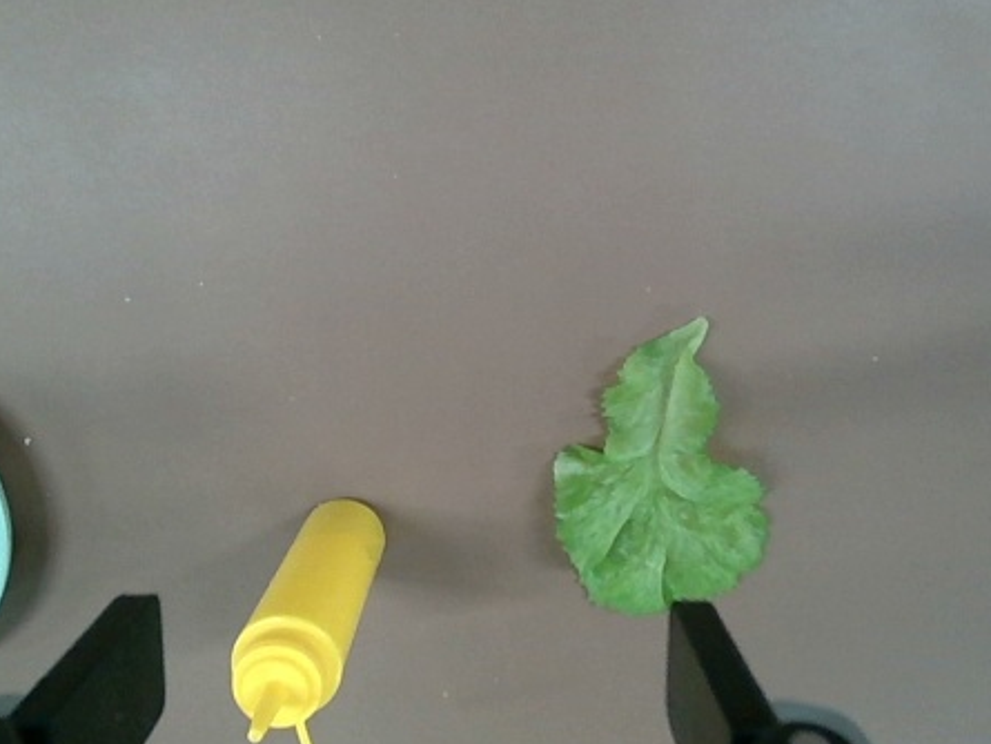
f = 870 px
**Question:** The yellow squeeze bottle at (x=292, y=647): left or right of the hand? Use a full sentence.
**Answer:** For alignment with the yellow squeeze bottle at (x=292, y=647), the direction of travel is left.

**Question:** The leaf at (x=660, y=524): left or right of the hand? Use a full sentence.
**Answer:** For alignment with the leaf at (x=660, y=524), the direction of travel is right.

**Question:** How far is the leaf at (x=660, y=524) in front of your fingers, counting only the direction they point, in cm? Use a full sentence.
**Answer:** The fingertips would come level with the leaf at (x=660, y=524) after a forward move of 30.3 cm.

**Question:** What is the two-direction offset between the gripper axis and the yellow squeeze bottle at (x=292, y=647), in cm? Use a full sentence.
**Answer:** In the gripper's own frame, pointing the fingers straight at the yellow squeeze bottle at (x=292, y=647) calls for a shift of 6.4 cm to the left and 10.1 cm down.

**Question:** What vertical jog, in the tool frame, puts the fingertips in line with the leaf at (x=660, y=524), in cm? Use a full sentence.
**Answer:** For the arm to point straight at the leaf at (x=660, y=524), its up/down shift in the gripper's frame is 9.7 cm down.

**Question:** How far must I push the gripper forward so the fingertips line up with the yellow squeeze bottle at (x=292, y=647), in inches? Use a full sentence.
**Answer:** The yellow squeeze bottle at (x=292, y=647) lies ahead of the gripper tips, along the gripper axis, by 7.0 in.

